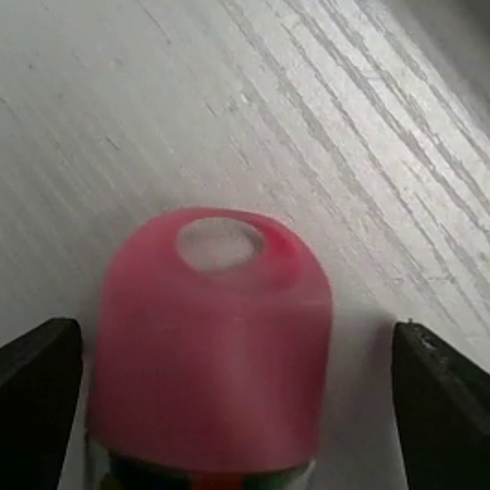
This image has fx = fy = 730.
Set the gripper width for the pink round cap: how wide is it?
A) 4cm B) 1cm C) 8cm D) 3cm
A) 4cm
